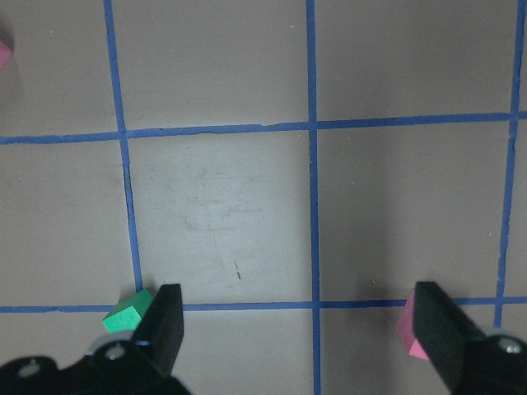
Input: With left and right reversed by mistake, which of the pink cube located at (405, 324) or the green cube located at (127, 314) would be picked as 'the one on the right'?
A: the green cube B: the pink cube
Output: A
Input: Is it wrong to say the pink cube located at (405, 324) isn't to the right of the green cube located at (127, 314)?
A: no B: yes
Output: B
